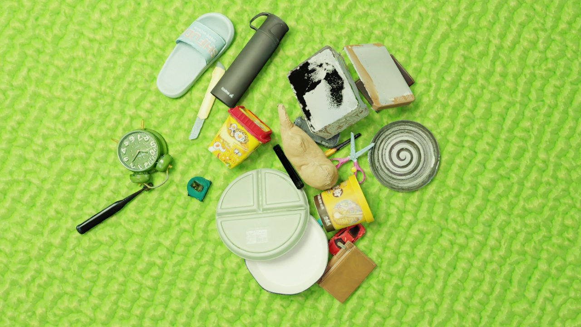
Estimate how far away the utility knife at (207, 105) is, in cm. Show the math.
Edges: (221, 63), (194, 139)
Real size parallel to the image plane ≈ 20.2 cm
Apparent size = √((221 − 194)² + (139 − 63)²) = 81 px
Focal length ≈ 420 px
Depth = focal length × real size ÷ apparent size = 420 × 20.2 ÷ 81 = 104.7 cm
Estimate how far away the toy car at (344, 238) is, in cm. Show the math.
Edges: (328, 251), (364, 227)
Real size parallel to the image plane ≈ 10.5 cm
Apparent size = √((364 − 328)² + (251 − 227)²) = 43 px
Depth = focal length × real size ÷ apparent size = 420 × 10.5 ÷ 43 = 102.6 cm
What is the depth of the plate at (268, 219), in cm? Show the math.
Edges: (215, 214), (310, 214)
Real size parallel to the image plane ≈ 22.5 cm
Apparent size = 310 − 215 = 95 px
Depth = focal length × real size ÷ apparent size = 420 × 22.5 ÷ 95 = 99.5 cm
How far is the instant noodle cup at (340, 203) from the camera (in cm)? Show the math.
Edges: (351, 175), (371, 222)
Real size parallel to the image plane ≈ 12.1 cm
Apparent size = √((371 − 351)² + (222 − 175)²) = 51 px
Depth = focal length × real size ÷ apparent size = 420 × 12.1 ÷ 51 = 99.6 cm
